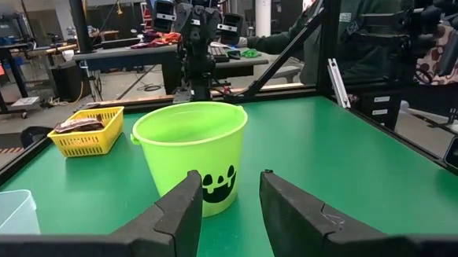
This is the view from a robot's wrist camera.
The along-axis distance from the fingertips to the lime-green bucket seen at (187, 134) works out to twenty-nine centimetres.
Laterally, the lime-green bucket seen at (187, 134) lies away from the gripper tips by four centimetres left.
